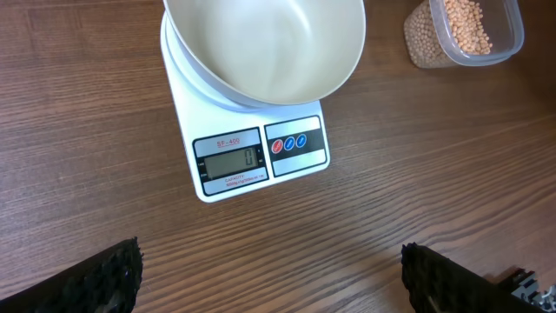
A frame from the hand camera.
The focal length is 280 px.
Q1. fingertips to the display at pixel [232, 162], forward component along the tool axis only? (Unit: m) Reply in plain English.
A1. That'd be 0.175 m.

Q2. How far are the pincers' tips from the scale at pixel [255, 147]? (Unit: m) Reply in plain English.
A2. 0.197 m in a straight line.

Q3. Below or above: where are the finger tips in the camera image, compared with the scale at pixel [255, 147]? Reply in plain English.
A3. The finger tips appear below the scale at pixel [255, 147] in the camera image.

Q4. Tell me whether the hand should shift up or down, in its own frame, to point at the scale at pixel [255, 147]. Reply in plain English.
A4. To aim directly at the scale at pixel [255, 147], the end effector must shift, in its own frame, down.

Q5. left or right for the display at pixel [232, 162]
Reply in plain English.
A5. Left, judging by the image.

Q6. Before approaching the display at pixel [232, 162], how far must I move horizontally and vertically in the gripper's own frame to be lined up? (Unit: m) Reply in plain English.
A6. Shift 0.045 m to the left and 0.054 m down.

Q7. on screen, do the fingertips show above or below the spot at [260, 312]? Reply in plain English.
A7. In the photo, the fingertips are above the spot at [260, 312].

